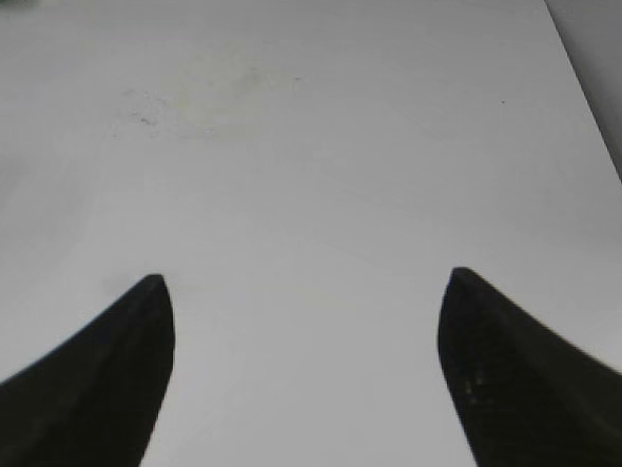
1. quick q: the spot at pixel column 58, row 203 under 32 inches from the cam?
Yep
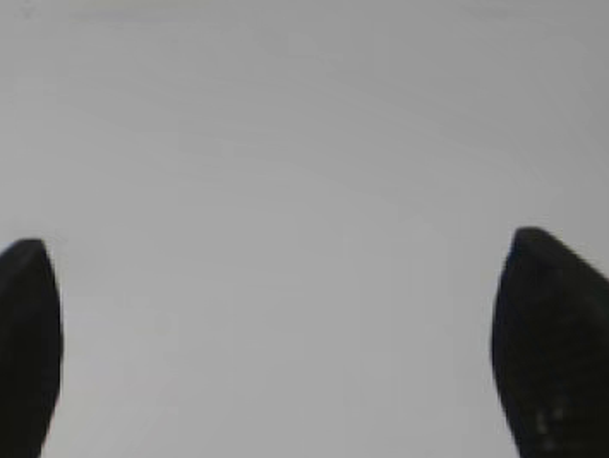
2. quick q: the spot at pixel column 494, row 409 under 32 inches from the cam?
Yep
